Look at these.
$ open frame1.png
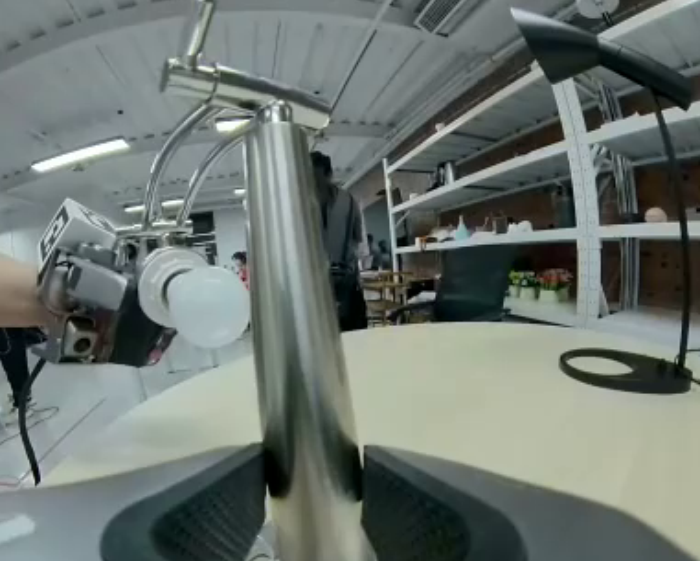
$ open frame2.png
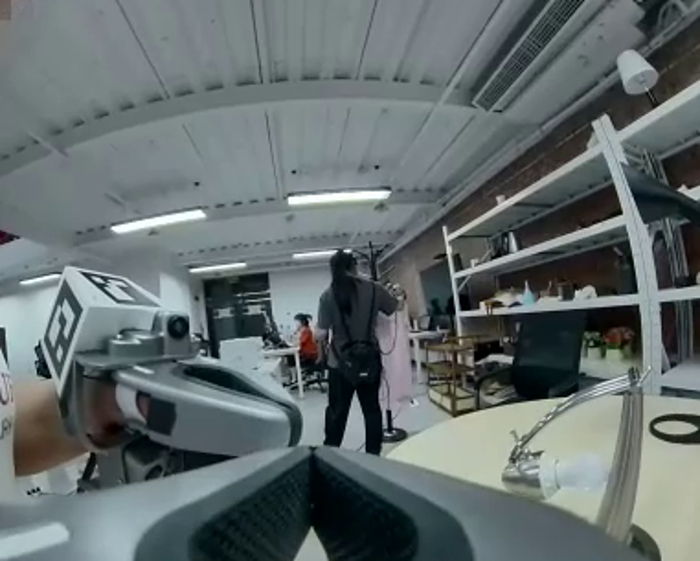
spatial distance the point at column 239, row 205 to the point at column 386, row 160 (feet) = 6.6
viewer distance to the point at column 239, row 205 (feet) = 11.8
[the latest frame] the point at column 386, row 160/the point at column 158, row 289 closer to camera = point at column 386, row 160
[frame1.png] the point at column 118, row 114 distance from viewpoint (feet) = 7.1
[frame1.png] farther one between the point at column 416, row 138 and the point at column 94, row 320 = point at column 416, row 138
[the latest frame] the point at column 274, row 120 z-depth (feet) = 7.3
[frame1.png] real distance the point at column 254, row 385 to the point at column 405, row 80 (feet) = 11.1
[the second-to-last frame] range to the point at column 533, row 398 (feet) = 1.0
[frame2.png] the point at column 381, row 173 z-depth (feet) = 11.5
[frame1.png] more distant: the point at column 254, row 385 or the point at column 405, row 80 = point at column 405, row 80
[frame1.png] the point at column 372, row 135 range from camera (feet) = 12.3
